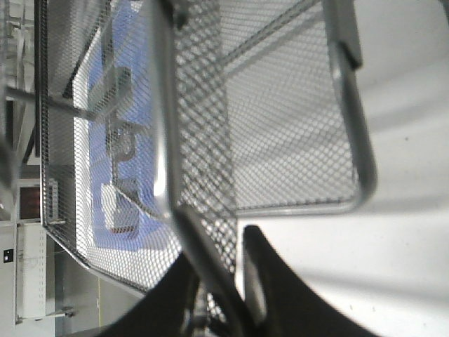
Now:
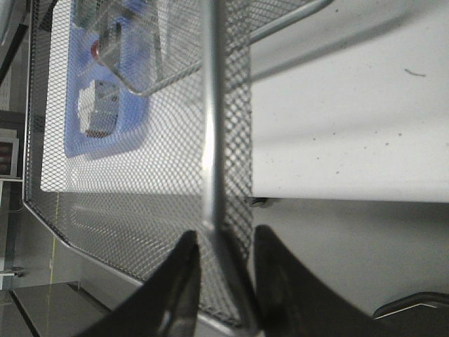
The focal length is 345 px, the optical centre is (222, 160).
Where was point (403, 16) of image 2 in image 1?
[440, 197]
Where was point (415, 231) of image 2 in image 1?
out of view
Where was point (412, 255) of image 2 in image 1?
out of view
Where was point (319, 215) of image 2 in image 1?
hidden
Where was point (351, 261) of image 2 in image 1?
hidden
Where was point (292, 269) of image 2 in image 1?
on the gripper
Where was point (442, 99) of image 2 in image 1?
out of view
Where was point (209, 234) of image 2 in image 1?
moved
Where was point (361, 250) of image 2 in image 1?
hidden
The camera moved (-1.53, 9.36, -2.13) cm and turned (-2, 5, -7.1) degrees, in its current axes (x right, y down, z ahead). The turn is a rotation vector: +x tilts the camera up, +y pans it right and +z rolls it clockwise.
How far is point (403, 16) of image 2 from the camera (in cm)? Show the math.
Same point in image 1: (440, 197)
Lens distortion: small
Corrected for the turn = (440, 197) rotated by (2, -5, 7.1) degrees = (394, 207)
Disparity in y = 207 − 16 = 191 px
Pixels from centre = 207 − 160 = 47 px
Depth = (focal length × move down − pixels from centre × move ahead) / disparity = (345 × 9.36 − 47 × (-2.13)) / 191 = (3229.2 − (-100.11)) / 191 = 3329.31 / 191 = 17.4 cm
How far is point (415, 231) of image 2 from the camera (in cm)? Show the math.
Same point in image 1: out of view, so can't triangulate
Estimated depth ≈ 86.8 cm
